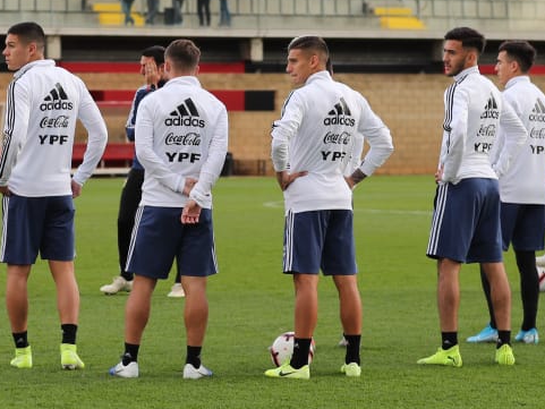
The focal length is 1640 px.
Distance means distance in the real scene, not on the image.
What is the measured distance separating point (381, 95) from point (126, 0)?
7.06 m

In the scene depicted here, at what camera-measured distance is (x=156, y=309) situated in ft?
40.9

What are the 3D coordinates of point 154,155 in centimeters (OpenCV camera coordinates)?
(-63, -26, 881)

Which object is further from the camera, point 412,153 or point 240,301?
point 412,153

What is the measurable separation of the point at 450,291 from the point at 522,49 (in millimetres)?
1990

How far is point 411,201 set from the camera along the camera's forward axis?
27.6m

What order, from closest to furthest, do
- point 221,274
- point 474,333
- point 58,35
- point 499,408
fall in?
point 499,408
point 474,333
point 221,274
point 58,35

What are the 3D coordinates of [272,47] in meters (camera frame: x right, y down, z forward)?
(0.01, -3.76, 39.13)

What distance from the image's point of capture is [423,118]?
40676 millimetres

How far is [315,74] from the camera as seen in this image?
9.13 meters

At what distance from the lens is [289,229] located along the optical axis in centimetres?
902

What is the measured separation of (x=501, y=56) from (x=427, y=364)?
232 cm

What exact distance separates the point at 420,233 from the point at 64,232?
11207 mm

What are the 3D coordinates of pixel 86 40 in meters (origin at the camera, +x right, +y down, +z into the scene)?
(-4.26, -3.77, 37.37)

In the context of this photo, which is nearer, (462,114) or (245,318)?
(462,114)

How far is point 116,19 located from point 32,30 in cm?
2773

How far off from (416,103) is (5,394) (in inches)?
1296

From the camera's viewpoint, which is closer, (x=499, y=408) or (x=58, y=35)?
(x=499, y=408)

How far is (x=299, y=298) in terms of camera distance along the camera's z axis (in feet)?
29.2

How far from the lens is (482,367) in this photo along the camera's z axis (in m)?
9.48

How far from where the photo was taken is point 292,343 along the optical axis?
9116 millimetres

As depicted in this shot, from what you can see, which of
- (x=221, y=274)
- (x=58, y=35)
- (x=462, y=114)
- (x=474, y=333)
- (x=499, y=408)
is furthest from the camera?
(x=58, y=35)

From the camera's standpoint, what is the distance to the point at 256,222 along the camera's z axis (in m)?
22.0
